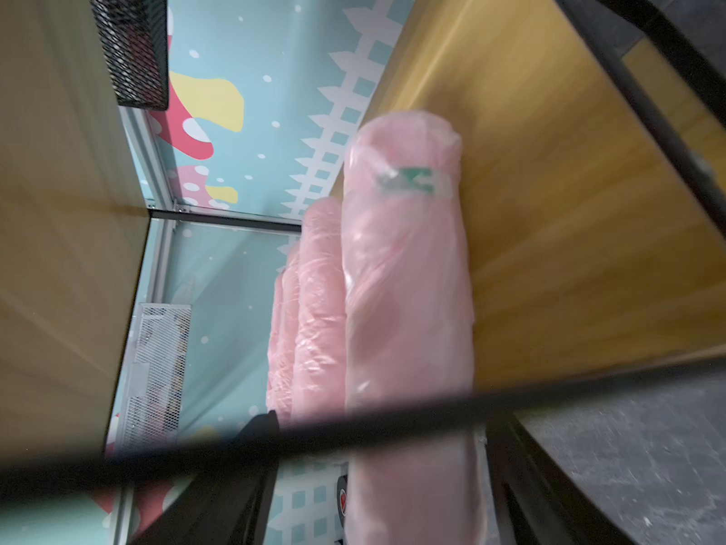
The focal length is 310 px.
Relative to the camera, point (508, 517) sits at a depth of seventy-nine millimetres.
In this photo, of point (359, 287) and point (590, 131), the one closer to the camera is point (590, 131).
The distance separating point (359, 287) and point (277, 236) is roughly eight hundred fourteen millimetres.
